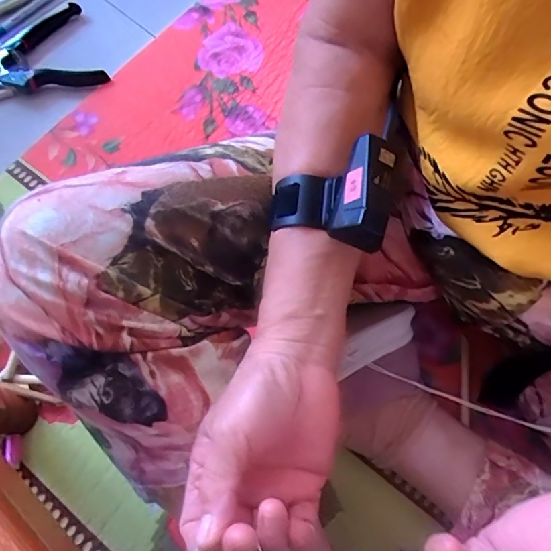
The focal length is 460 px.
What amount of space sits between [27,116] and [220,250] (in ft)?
1.454

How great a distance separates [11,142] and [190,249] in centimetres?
46.7

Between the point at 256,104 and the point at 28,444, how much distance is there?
1.472ft

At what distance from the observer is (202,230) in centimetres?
31.1

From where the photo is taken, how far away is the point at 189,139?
54.5 cm

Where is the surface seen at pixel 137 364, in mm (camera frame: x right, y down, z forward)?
(-87, 56, 291)

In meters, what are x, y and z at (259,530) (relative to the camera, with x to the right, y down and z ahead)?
(-0.008, 0.133, 0.245)

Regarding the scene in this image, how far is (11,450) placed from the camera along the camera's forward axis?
43.6cm

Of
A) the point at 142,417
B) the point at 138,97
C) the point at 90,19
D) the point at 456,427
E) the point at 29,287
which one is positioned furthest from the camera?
the point at 90,19

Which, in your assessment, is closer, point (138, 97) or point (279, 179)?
point (279, 179)

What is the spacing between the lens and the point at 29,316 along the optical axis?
0.267 metres

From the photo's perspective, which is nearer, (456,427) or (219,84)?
(456,427)

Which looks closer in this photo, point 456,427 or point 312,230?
point 312,230

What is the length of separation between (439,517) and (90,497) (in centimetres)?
31.9

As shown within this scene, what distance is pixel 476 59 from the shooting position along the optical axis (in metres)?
0.224

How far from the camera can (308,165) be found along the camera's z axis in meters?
0.309

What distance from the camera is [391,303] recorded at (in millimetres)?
408

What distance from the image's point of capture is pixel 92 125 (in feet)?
1.799

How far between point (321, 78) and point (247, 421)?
22.7cm

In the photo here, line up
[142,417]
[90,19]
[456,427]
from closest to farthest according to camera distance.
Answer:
[142,417] → [456,427] → [90,19]

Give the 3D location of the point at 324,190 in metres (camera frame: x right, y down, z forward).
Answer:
(0.032, -0.057, 0.306)

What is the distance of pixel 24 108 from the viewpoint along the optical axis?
584mm

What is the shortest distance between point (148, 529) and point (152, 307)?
0.253 metres
